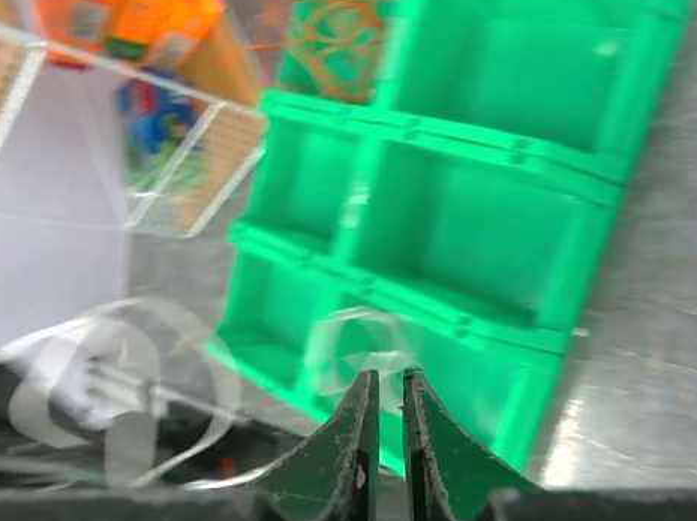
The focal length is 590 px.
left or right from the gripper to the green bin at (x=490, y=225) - Right.
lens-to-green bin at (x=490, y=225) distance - 0.474 metres.
